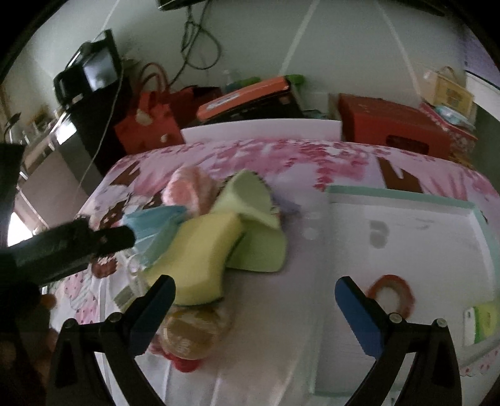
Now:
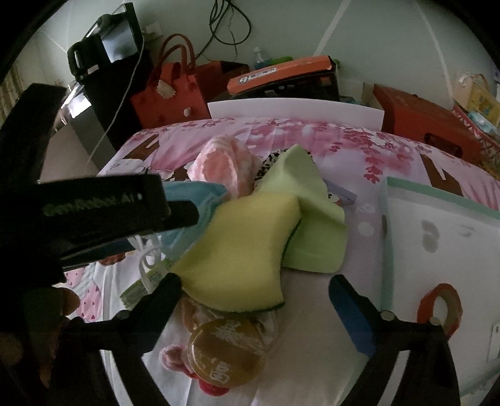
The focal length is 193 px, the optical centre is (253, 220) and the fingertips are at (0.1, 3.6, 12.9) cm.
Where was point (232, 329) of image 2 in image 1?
[193, 315]
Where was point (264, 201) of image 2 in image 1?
[213, 219]
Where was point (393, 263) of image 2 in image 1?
[334, 261]
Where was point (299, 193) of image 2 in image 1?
[242, 210]
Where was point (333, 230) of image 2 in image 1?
[273, 236]
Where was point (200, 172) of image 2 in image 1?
[169, 197]
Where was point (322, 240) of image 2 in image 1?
[265, 246]
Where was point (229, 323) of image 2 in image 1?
[190, 311]
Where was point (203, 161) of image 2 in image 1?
[169, 188]
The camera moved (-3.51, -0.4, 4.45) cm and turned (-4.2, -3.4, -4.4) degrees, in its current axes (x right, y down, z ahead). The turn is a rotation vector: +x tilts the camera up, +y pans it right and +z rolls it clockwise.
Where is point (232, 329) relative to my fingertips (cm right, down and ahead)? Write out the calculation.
In image 1: (193, 315)
Lens distortion: large, but it mostly cancels out here
Without the rotation = (193, 315) rotated by (4.2, 3.4, 4.4) degrees = (201, 292)
Disparity in y = 292 − 329 = -37 px
Pixels from centre = 292 − 220 = 72 px
Depth = (focal length × move down − pixels from centre × move ahead) / disparity = (193 × (-0.4) − 72 × 4.45) / (-37) = (-77.2 − 320.4) / (-37) = -397.6 / (-37) = 10.7 cm
Right of the camera ≈ -1.3 cm
Down from the camera ≈ 6.9 cm
Offset = (right, down, depth) − fingertips = (-1.3, 6.9, 10.7) − (0.1, 3.6, 12.9) = (-1.4, 3.3, -2.2) cm
Between the fingers? no
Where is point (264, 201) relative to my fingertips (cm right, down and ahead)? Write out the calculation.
In image 1: (213, 219)
Lens distortion: small
Without the rotation = (213, 219) rotated by (4.2, 3.4, 4.4) degrees = (225, 202)
Disparity in x = 225 − 264 = -39 px
Pixels from centre = 225 − 253 = -28 px
Depth = (focal length × move right − pixels from centre × move ahead) / disparity = (193 × (-3.51) − (-28) × 4.45) / (-39) = (-677.43 − (-124.6)) / (-39) = -552.83 / (-39) = 14.2 cm
Right of the camera = (x − centre x) × depth / focal length = (264 − 253) × 14.2 / 193 = 0.8 cm
Down from the camera = (y − centre y) × depth / focal length = (201 − 220) × 14.2 / 193 = -1.4 cm
Offset = (right, down, depth) − fingertips = (0.8, -1.4, 14.2) − (0.1, 3.6, 12.9) = (0.7, -5.0, 1.3) cm
Between the fingers? no
